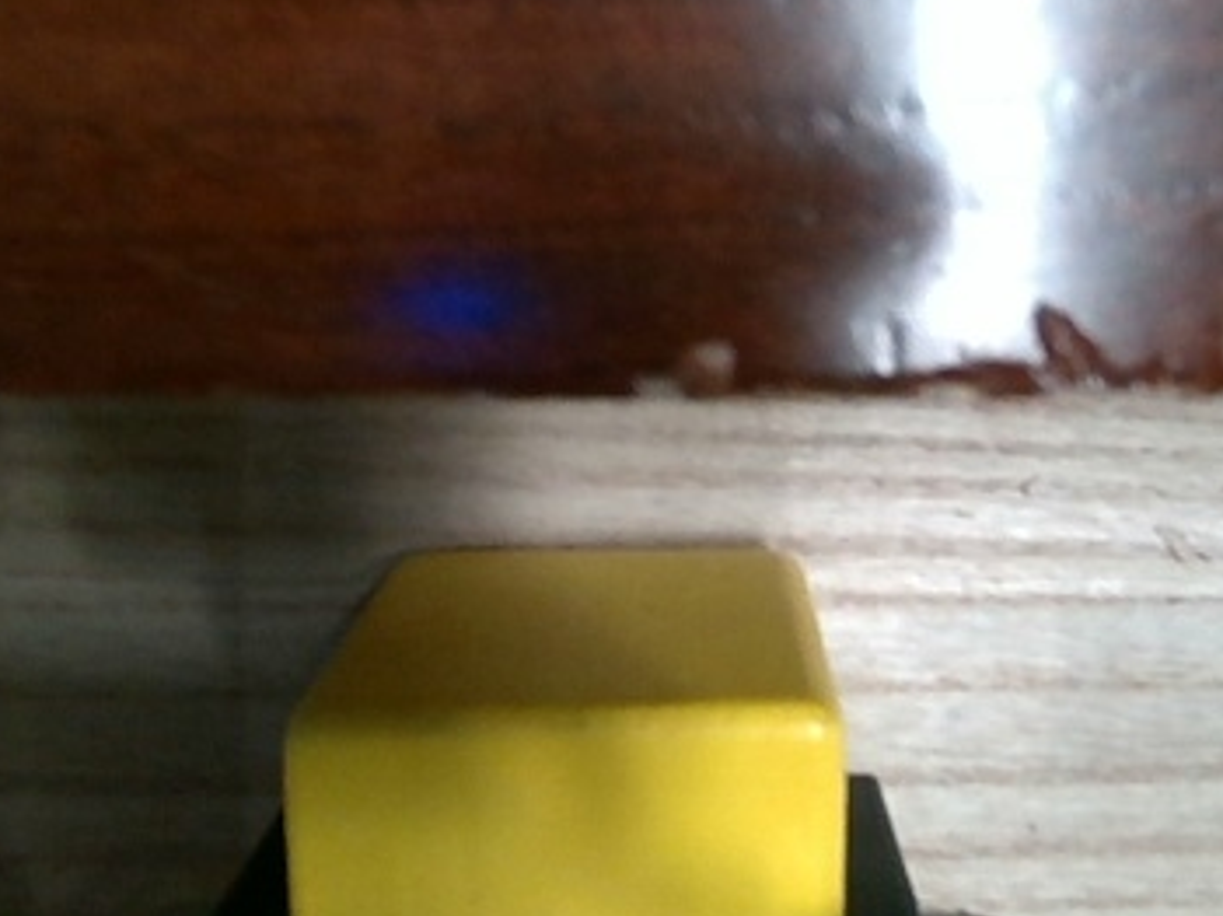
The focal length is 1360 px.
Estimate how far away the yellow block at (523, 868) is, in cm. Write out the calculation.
Physical size ≈ 4.9 cm
Endpoints: (291, 868), (840, 868)
Size in pixels = 840 − 291 = 549 px
Distance = focal length × physical size ÷ size in pixels = 1360 × 4.9 ÷ 549 = 12.1 cm
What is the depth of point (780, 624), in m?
0.144
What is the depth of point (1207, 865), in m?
0.186
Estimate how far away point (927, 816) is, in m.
0.181
